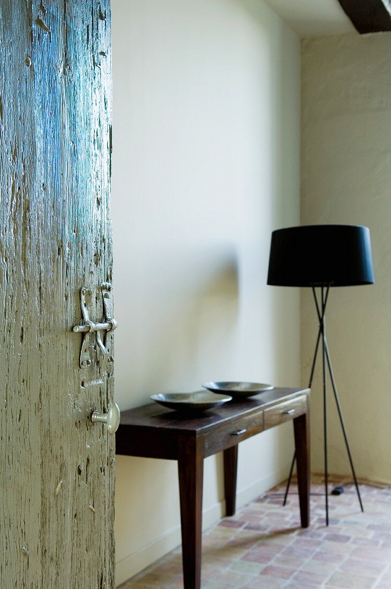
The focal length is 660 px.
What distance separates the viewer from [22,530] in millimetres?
1374

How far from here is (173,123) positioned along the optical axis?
351 centimetres

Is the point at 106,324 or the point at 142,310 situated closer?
the point at 106,324

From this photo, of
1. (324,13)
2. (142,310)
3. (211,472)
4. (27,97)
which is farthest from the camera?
(324,13)

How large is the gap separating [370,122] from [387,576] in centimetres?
331

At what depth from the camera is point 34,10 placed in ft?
4.62

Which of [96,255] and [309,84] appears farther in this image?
[309,84]

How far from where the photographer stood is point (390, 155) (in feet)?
16.4

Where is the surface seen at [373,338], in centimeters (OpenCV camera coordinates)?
(136, 33, 505)

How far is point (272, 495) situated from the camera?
455 cm

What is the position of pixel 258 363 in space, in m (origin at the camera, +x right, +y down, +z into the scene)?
(0.44, 0.48, 4.58)

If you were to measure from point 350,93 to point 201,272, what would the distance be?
2.26 metres

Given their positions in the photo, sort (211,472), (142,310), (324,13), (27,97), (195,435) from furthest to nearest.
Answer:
(324,13) > (211,472) > (142,310) > (195,435) > (27,97)

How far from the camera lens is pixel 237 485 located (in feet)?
13.8

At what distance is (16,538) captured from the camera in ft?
4.45

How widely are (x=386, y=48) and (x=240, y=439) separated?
11.3 feet

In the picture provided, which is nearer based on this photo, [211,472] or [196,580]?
[196,580]

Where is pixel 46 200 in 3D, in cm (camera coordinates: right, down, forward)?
(-32, -21, 144)

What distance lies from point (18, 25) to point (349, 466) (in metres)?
4.46

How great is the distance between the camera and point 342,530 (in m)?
3.81

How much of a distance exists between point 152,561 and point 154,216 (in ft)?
5.66

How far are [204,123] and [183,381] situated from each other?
149 centimetres

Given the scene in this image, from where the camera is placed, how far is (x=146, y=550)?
3.25 meters
